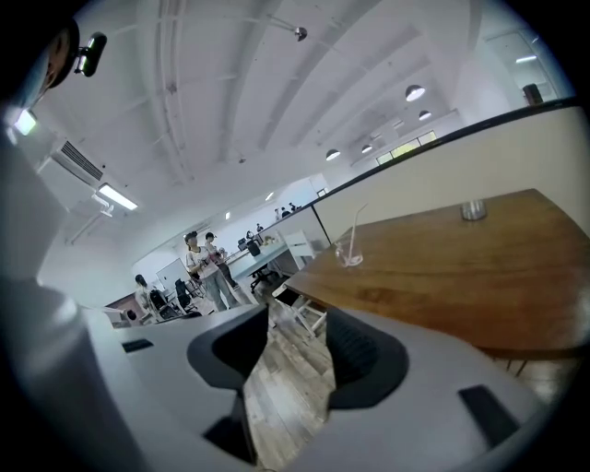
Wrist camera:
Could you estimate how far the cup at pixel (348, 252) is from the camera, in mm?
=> 465 millimetres.
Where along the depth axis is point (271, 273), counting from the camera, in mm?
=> 2993 millimetres.
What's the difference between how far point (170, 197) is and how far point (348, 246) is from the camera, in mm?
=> 2629 millimetres.
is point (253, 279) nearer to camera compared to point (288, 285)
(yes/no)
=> No.
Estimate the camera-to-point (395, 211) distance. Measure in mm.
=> 645 millimetres.
